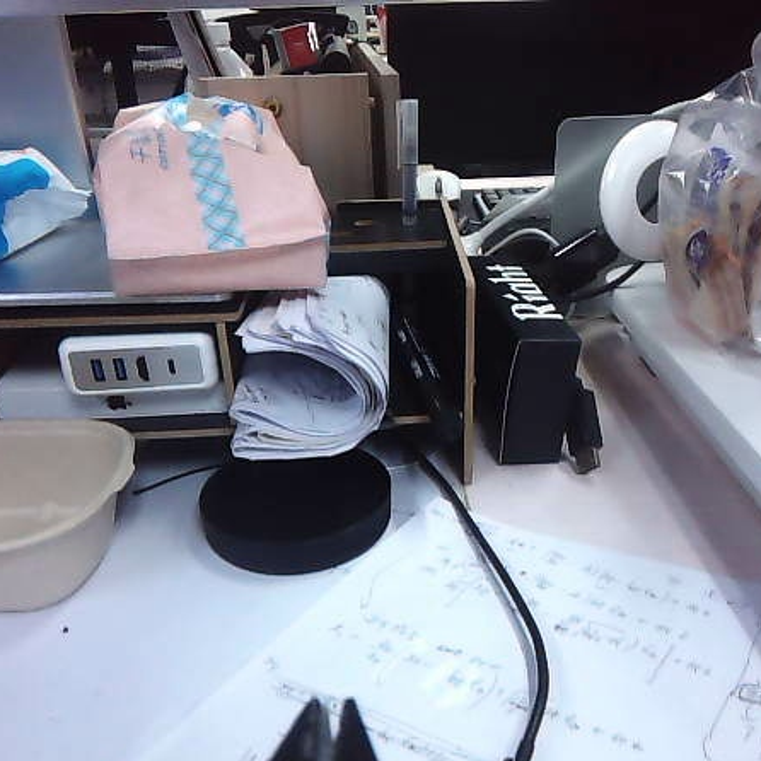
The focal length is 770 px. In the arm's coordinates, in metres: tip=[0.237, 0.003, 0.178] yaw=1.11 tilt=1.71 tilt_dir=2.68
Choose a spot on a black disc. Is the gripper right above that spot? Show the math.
Black disc: at (294, 509)
Spot straight below the gripper: below the picture
Error right in the picture ≈ -0.058 m
Error up in the picture ≈ 0.266 m
Picture right, in the arm's axes = (cos(yaw), sin(yaw)) = (cos(1.11), sin(1.11)) = (0.445, 0.896)
Picture up, in the arm's axes = (-sin(yaw), cos(yaw)) = (-0.896, 0.445)
Move = error right × picture right + error up × picture up = -0.058 × (0.445, 0.896) + 0.266 × (-0.896, 0.445) = (-0.264, 0.066) m
Goal = tip + move = (0.237, 0.003) + (-0.264, 0.066) = (-0.027, 0.069) m
Length of the move = √((-0.264)² + 0.066²) = 0.272 m
Lined up (within 0.02 m)? 0.272 ≥ 0.02, so no
